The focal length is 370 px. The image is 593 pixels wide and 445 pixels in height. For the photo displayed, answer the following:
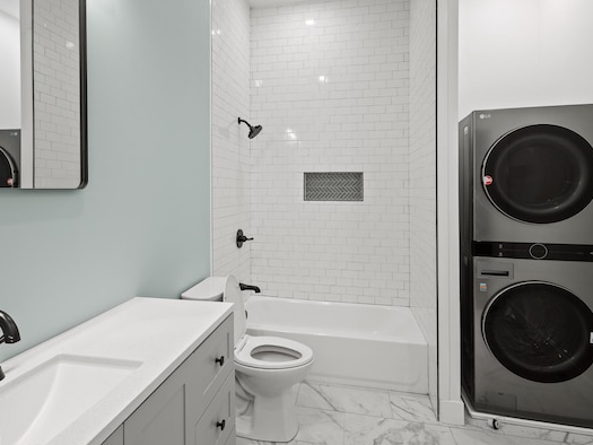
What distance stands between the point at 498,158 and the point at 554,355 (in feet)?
3.88

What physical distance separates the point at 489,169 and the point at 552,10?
1499 mm

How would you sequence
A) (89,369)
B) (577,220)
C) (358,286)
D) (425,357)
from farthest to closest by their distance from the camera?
(358,286) → (425,357) → (577,220) → (89,369)

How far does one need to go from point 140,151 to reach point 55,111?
480 mm

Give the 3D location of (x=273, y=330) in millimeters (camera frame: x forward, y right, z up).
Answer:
(2754, -173, -807)

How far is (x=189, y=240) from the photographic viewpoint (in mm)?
2165

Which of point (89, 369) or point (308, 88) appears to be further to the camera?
point (308, 88)

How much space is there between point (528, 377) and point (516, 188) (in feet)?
3.66

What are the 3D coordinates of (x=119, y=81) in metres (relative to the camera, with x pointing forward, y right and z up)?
(1.50, -0.74, 0.59)

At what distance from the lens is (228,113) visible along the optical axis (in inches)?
113

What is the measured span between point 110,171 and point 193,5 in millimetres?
1327

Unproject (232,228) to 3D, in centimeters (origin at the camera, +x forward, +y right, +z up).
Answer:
(297, -53, -5)

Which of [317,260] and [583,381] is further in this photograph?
[317,260]

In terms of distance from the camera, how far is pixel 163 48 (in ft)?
6.01

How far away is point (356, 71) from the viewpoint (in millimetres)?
3277

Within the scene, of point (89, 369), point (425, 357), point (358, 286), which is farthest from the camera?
point (358, 286)

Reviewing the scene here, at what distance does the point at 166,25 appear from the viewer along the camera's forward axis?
1.86m

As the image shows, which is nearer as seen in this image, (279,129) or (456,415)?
(456,415)

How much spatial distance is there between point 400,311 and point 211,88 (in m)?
2.33

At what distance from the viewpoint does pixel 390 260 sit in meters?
3.30

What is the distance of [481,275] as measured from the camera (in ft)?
7.41

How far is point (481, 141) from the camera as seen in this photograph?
2233 millimetres

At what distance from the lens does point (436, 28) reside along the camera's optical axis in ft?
7.38
